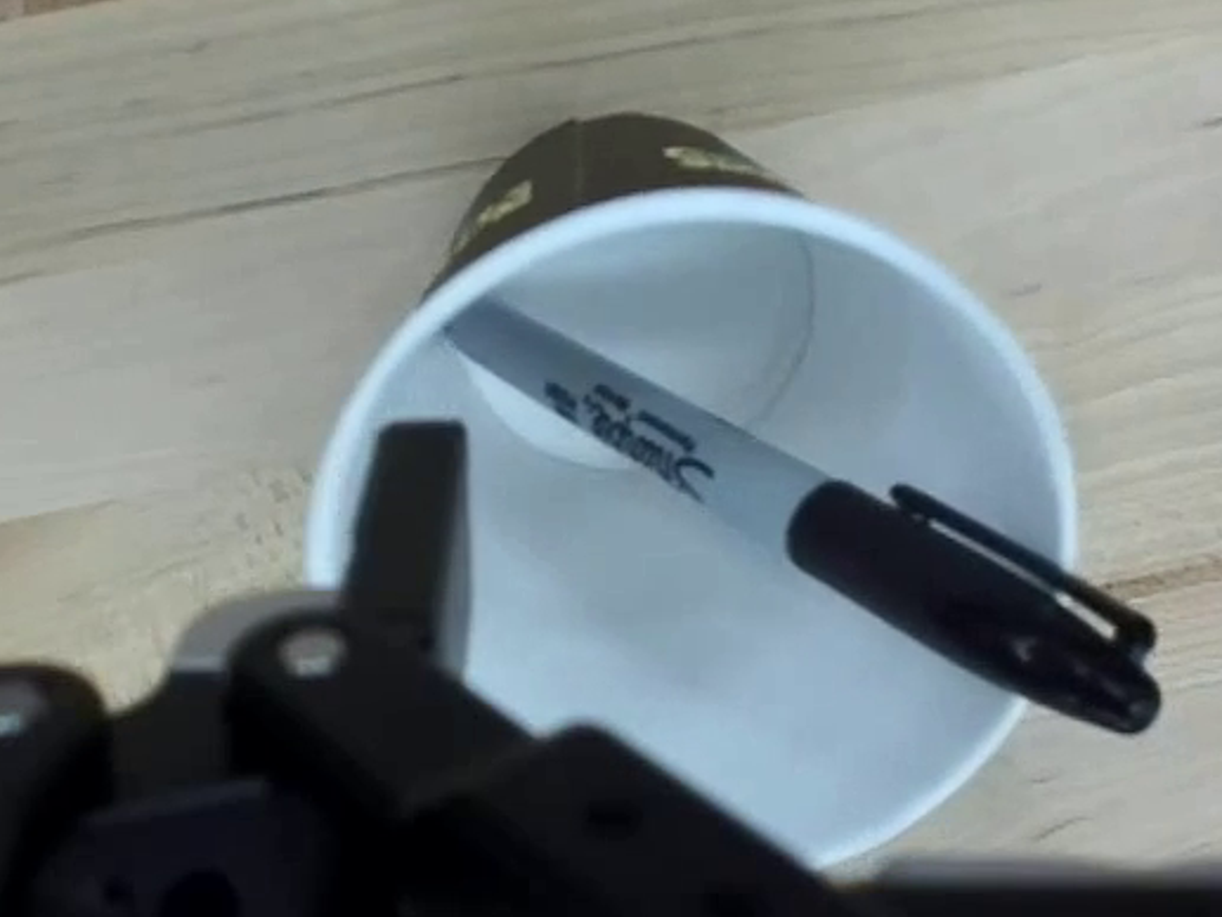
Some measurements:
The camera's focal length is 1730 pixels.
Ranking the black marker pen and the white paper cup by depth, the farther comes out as the white paper cup.
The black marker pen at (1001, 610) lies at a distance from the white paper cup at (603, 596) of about 8 cm.
